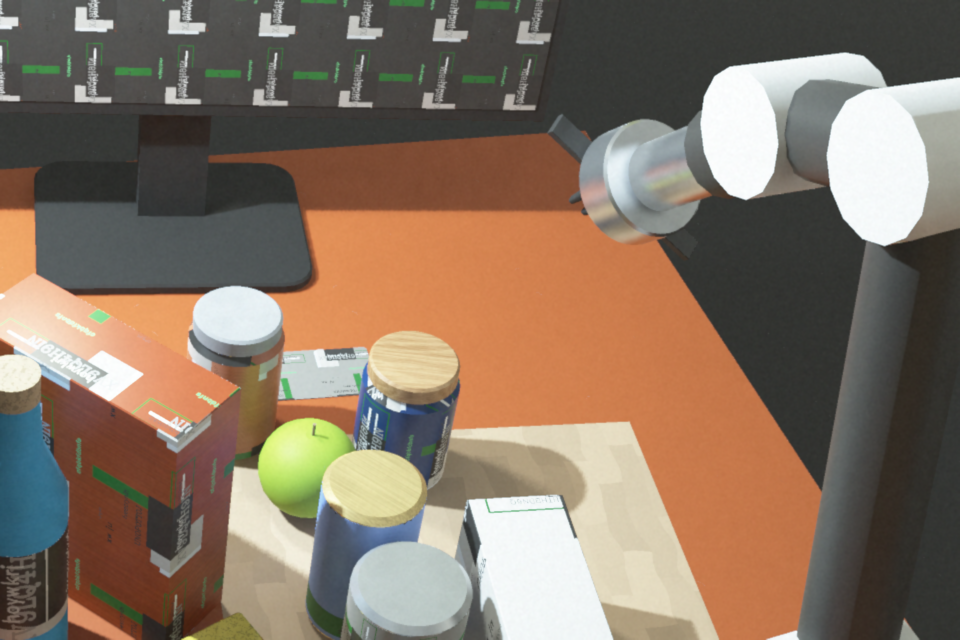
Which of pixel <27, 451> and the monitor at <242, 75> is the camera farther from?
(1) pixel <27, 451>
(2) the monitor at <242, 75>
=> (2)
How far from the monitor at <242, 75> is the card at <322, 373>?
(1) 0.8 feet
(2) 0.4 feet
(3) 1.1 feet
(4) 0.6 feet
=> (1)
How far away does the card at <322, 373> sit from the point where this was shot?
(1) 8.6 feet
(2) 4.3 feet
=> (2)
Estimate depth: the jar at <242, 356>.
(1) 3.8 feet
(2) 1.9 feet
=> (1)
Checking: how far is pixel <69, 465> from my camera right now?
(1) 7.2 feet
(2) 3.4 feet
=> (2)
What's the distance from my viewpoint to pixel <813, 5>?
(1) 21.1 feet
(2) 6.1 feet
(3) 11.4 feet
(4) 3.3 feet
=> (3)
Who's closer to the camera, pixel <685, 112> or pixel <94, 17>?
(1) pixel <94, 17>
(2) pixel <685, 112>
=> (1)
How far from the camera would you say pixel <842, 569> is?
(1) 1.5 feet
(2) 2.2 feet
(3) 3.1 feet
(4) 4.3 feet
=> (3)
